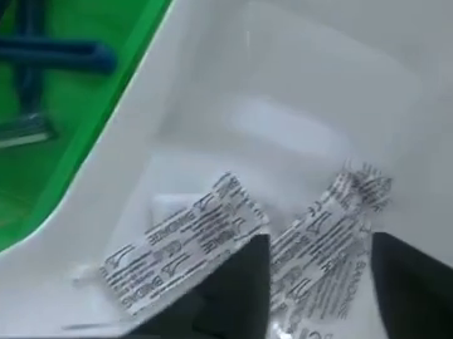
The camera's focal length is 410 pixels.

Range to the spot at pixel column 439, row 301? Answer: Approximately 6.4 cm.
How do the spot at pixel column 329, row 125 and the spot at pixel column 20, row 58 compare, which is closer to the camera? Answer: The spot at pixel column 20, row 58.
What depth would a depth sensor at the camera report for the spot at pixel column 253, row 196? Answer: Approximately 19.6 cm.
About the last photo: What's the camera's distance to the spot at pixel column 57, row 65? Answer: Approximately 16.1 cm.
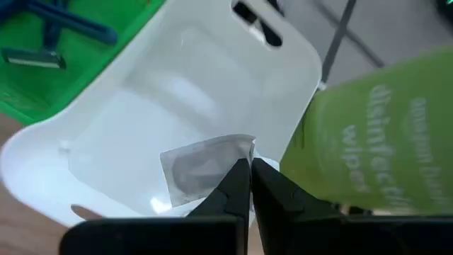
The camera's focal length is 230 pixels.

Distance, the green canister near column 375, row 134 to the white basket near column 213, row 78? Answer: Approximately 15.6 cm.
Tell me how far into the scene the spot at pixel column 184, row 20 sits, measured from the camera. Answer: Approximately 22.5 cm.
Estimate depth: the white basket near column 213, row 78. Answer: Approximately 23.8 cm.
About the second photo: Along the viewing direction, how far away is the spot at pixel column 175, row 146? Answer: Approximately 21.4 cm.
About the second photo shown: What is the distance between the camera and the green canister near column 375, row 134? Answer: Approximately 13.3 cm.
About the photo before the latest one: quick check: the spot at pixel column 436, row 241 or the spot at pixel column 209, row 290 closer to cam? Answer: The spot at pixel column 209, row 290.
